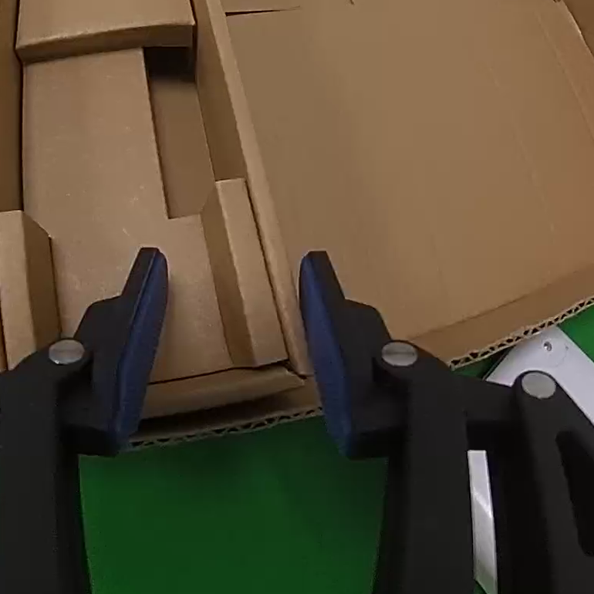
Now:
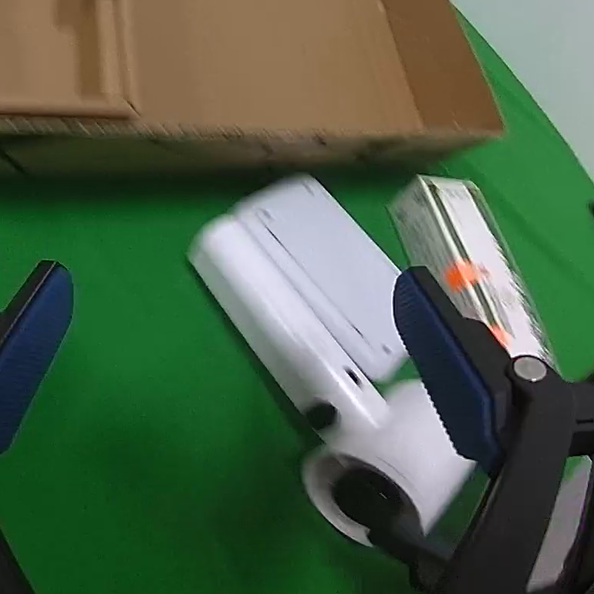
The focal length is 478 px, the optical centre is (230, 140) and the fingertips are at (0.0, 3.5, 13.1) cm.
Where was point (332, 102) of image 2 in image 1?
[560, 215]
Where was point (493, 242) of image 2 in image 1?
out of view
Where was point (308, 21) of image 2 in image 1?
[504, 76]
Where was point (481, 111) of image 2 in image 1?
out of view
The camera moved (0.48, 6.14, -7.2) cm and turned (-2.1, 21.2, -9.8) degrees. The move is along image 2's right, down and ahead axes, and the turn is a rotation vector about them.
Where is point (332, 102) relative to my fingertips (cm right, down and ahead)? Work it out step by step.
Same point in image 1: (560, 215)
Lens distortion: too large to triangulate
Estimated depth ≈ 31.2 cm
Right of the camera = (x - centre x) · depth / focal length = (332 - 230) · 31.2 / 478 = 6.7 cm
Down from the camera = (y - centre y) · depth / focal length = (102 - 140) · 31.2 / 478 = -2.5 cm
From the fingertips = (right, down, depth) - fingertips = (6.7, -2.5, 31.2) - (0.0, 3.5, 13.1) = (6.7, -6.0, 18.1) cm
Is that point where the fingertips would close? no
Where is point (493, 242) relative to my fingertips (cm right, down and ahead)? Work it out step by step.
Same point in image 1: out of view, so can't triangulate
Estimated depth ≈ 26.1 cm
Right of the camera ≈ 16.4 cm
Down from the camera ≈ 6.4 cm
From the fingertips = (right, down, depth) - fingertips = (16.4, 6.4, 26.1) - (0.0, 3.5, 13.1) = (16.4, 2.9, 13.0) cm
Is that point where the fingertips would close? no
